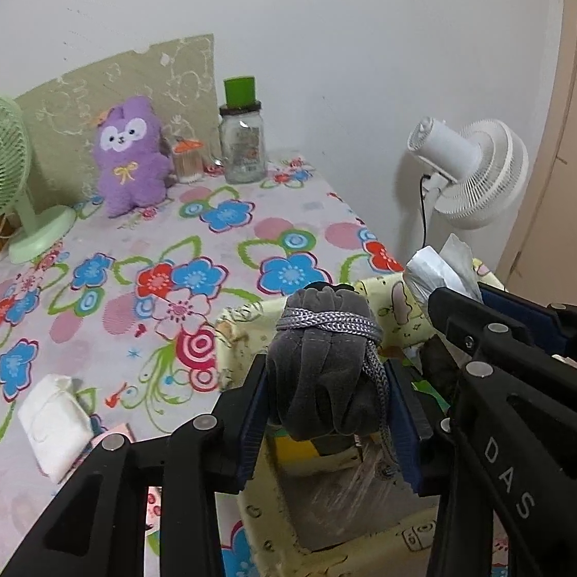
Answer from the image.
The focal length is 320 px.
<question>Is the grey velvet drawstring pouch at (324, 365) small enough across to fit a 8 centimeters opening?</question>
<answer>Yes</answer>
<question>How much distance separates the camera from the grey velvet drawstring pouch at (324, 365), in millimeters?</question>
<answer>Roughly 104 millimeters from the viewpoint.</answer>
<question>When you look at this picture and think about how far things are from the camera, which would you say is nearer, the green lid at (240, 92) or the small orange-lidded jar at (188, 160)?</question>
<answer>It's the green lid.</answer>
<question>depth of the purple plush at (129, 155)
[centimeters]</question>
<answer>42.5 centimeters.</answer>
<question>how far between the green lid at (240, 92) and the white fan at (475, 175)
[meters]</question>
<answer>They're about 0.510 meters apart.</answer>
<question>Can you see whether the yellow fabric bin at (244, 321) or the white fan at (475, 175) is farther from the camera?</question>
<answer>the white fan</answer>
